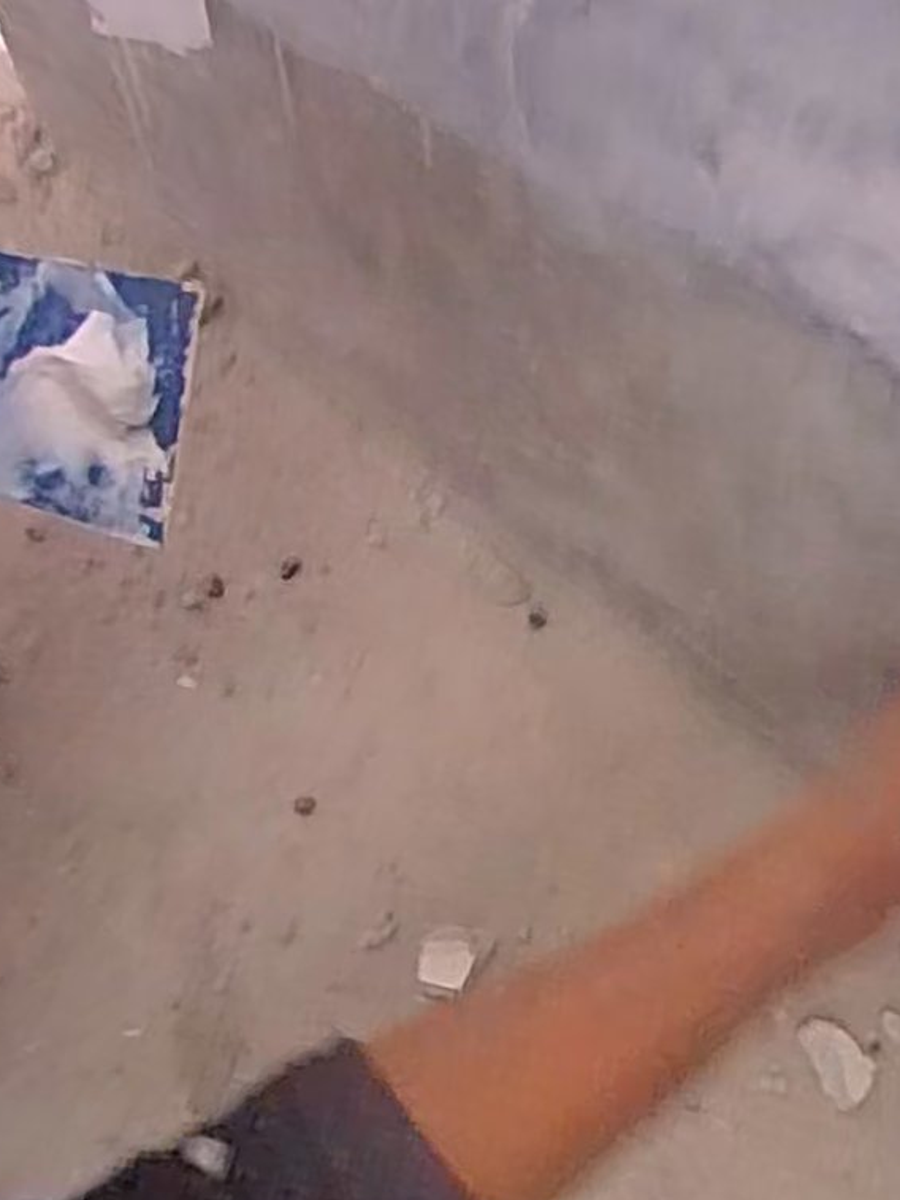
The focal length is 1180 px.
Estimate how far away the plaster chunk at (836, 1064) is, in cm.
52.4
